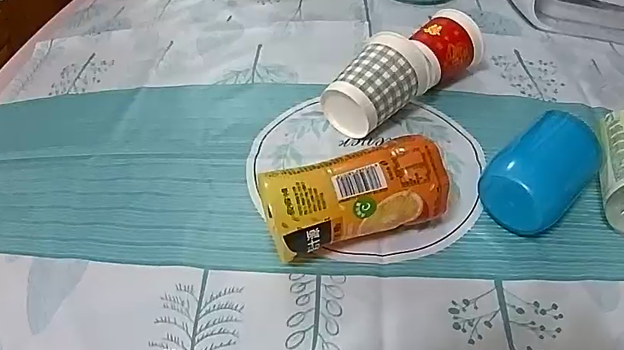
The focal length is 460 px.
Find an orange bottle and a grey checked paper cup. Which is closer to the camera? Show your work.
Orange bottle: pixel (356, 196), depth: about 29.8 cm
Grey checked paper cup: pixel (377, 85), depth: about 37.6 cm
Comparison: 29.8 < 37.6
Closer: orange bottle
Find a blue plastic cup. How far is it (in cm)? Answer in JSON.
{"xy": [541, 182], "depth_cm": 31.3}
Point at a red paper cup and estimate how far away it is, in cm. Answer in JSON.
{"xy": [447, 44], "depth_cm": 42.7}
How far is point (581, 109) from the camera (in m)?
0.46
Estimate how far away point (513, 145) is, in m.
0.34
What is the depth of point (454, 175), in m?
0.39
